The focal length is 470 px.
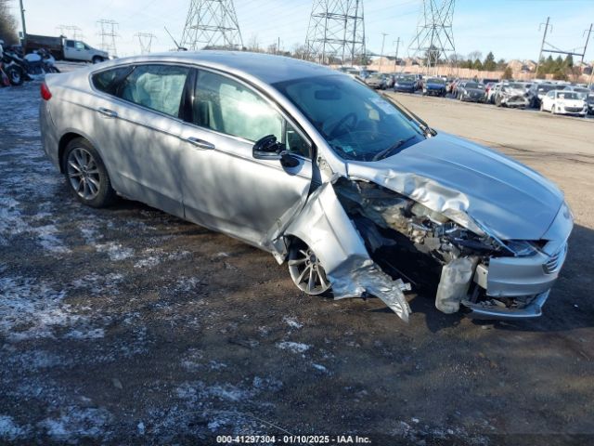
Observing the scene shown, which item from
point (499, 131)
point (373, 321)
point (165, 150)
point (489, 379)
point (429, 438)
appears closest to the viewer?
point (429, 438)

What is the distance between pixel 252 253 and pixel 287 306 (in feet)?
3.12

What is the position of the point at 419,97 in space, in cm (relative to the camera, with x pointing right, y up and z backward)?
(1025, 1048, -3938)

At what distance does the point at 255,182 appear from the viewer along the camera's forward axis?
12.2 feet

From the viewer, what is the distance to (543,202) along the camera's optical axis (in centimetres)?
354

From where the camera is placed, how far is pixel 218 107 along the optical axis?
4023mm

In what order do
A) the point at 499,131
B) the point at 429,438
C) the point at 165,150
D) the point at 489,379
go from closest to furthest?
the point at 429,438
the point at 489,379
the point at 165,150
the point at 499,131

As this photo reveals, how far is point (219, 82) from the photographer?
405 centimetres

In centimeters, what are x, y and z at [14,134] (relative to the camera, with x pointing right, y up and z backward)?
(-539, 169, -902)

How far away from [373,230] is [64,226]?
3106 millimetres

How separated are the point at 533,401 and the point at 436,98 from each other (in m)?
38.0

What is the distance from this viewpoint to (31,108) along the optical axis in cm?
1297

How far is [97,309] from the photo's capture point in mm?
3328

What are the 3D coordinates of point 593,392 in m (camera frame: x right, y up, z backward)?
(1.83, -1.05, -2.92)

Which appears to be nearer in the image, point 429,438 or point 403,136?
point 429,438

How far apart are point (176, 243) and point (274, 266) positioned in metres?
1.01

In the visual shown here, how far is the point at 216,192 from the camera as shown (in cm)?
398

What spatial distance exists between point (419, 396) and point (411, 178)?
1.42 metres

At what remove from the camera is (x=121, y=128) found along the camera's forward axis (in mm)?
4500

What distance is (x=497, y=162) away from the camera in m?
4.07

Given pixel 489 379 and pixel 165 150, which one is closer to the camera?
pixel 489 379

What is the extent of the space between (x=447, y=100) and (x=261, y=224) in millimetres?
35680
